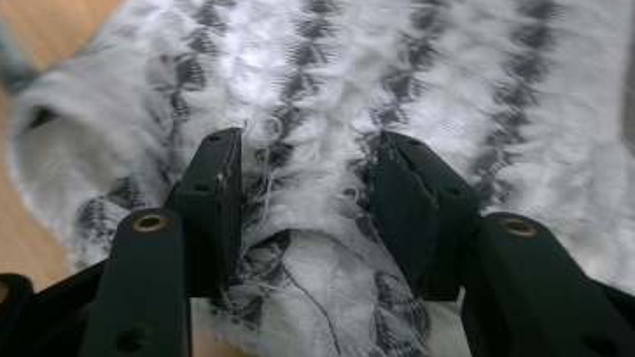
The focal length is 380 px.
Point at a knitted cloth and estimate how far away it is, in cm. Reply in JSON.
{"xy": [396, 70], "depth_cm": 10.7}
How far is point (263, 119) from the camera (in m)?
0.103
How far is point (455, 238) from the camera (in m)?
0.069
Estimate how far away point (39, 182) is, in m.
0.088
